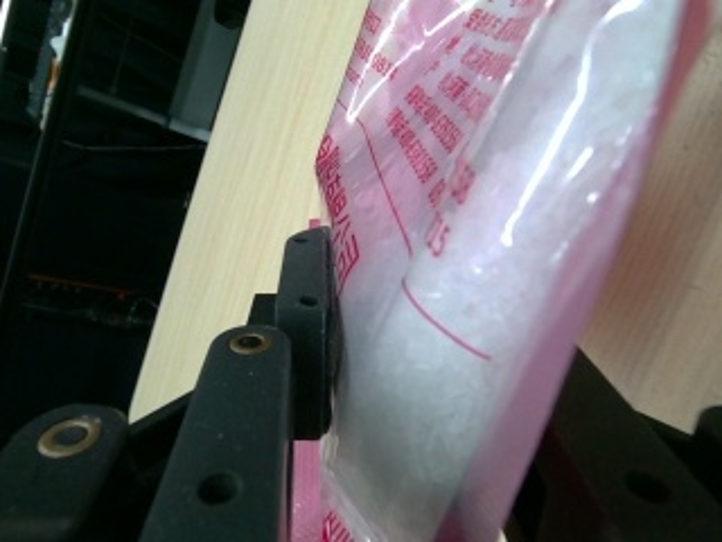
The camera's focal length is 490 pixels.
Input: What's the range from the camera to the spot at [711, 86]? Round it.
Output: About 15 cm.
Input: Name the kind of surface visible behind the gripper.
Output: A light wood-grain surface.
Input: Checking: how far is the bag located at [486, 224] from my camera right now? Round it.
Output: About 7 cm.
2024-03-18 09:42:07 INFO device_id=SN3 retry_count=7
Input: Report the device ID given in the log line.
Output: The device ID is SN3.
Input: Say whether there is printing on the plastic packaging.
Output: Yes, there is.
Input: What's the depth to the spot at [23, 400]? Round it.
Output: About 132 cm.
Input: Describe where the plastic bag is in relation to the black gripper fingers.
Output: The plastic bag is between the black gripper fingers.
